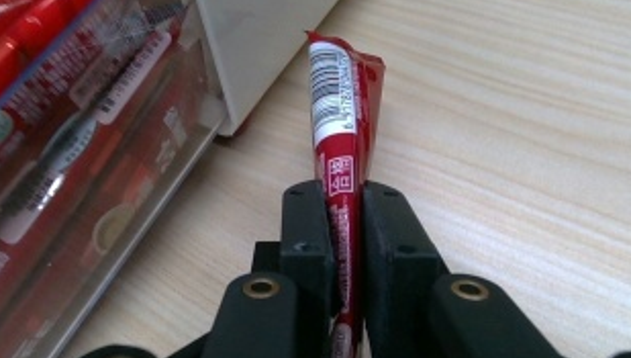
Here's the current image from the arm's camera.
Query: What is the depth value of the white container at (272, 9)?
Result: That's 12.7 centimetres.
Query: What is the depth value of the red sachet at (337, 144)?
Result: That's 10.1 centimetres.
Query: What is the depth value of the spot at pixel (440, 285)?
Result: That's 6.9 centimetres.
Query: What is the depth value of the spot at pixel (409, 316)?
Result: That's 7.3 centimetres.
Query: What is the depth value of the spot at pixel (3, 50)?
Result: That's 7.1 centimetres.
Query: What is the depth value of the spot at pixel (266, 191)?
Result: That's 14.7 centimetres.
